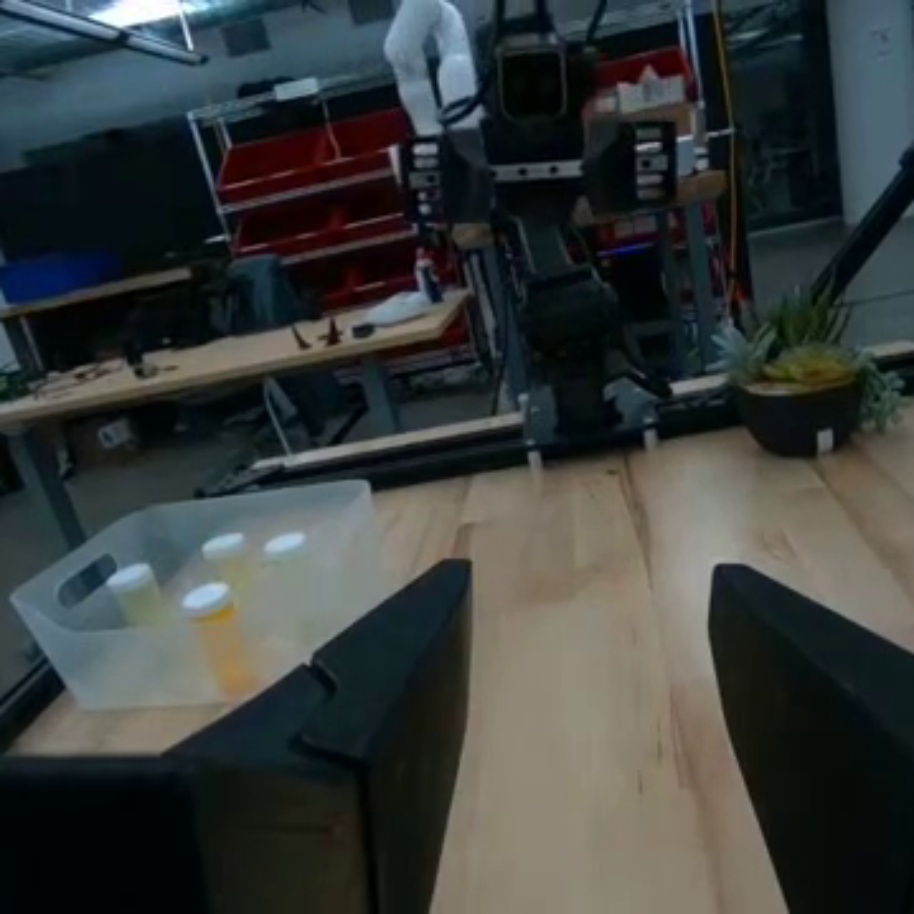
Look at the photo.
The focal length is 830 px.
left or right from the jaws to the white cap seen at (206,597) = left
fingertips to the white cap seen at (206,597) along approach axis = 31.3 centimetres
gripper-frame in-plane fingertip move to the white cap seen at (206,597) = left by 19.5 centimetres and down by 17.3 centimetres
